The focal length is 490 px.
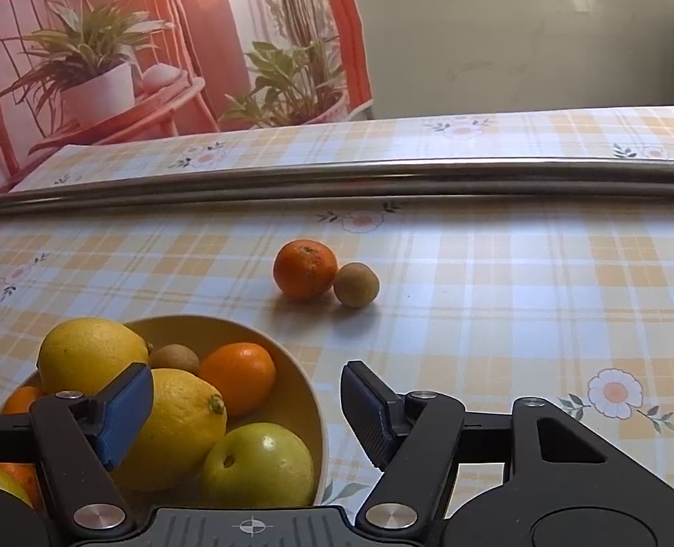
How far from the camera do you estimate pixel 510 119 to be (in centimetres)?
45.4

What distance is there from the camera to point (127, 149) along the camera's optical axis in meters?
0.578

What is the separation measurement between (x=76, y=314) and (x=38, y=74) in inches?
22.34

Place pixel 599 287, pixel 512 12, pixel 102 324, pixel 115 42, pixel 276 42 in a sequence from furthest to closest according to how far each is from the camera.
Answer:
pixel 512 12 > pixel 276 42 > pixel 115 42 > pixel 599 287 > pixel 102 324

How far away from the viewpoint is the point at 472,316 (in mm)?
273

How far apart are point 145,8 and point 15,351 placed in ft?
2.326

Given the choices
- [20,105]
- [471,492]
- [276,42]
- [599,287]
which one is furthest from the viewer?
[276,42]

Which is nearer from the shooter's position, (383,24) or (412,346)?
(412,346)

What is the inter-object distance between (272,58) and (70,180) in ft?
2.037

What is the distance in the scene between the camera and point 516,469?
2.71 inches

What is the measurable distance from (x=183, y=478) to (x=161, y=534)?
0.160m

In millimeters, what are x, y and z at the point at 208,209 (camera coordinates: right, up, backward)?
(-110, 55, -415)

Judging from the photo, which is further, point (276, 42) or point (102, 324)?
point (276, 42)

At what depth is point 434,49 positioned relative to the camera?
128.4cm

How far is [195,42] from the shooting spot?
2.825 feet

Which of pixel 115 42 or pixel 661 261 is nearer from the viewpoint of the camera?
pixel 661 261

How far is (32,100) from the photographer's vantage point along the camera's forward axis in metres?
0.673

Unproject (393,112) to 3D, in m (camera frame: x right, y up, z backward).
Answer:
(0.178, 0.476, -1.431)

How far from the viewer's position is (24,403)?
22.0 cm

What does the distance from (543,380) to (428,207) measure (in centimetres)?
16.9

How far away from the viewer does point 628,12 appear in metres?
1.074

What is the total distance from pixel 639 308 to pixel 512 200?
13.1 cm

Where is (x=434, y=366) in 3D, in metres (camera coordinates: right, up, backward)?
(0.051, -0.048, -0.253)
